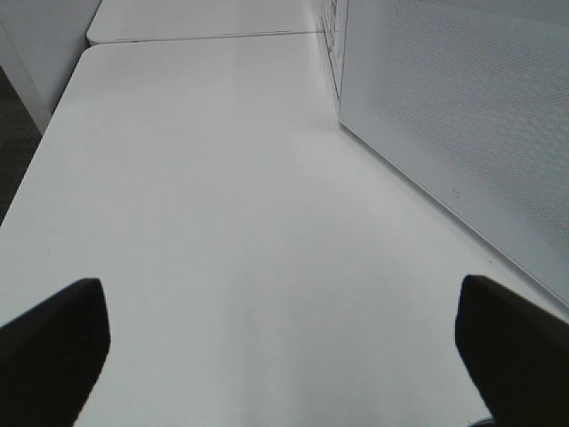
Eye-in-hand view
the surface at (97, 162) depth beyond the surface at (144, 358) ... 153 mm
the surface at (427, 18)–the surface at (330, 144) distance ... 192 mm
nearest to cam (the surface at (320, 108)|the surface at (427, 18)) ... The surface at (427, 18)
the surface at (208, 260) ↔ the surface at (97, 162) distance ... 200 mm
